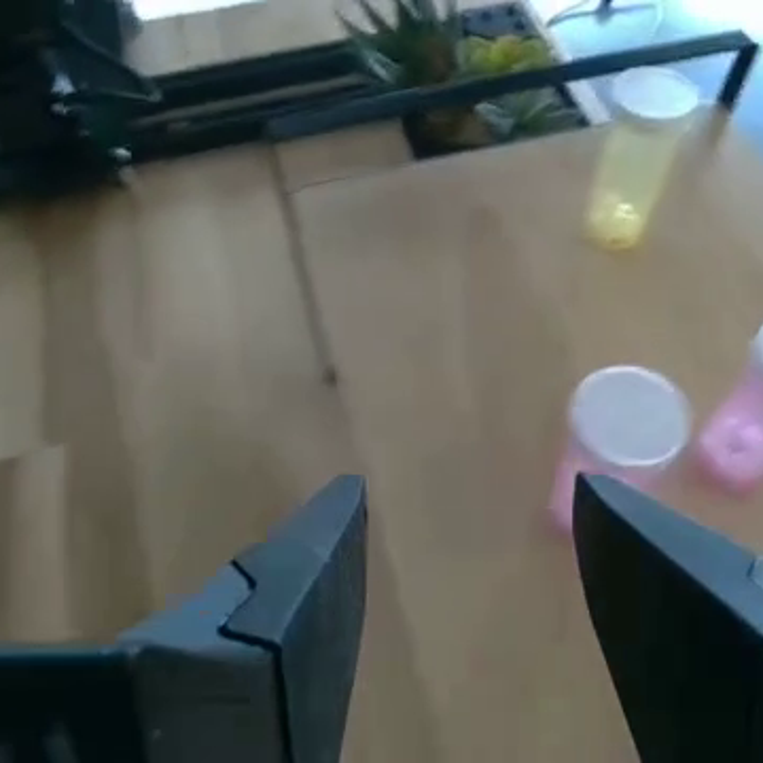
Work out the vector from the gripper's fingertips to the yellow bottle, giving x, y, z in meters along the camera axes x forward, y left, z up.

(0.106, -0.064, 0.109)

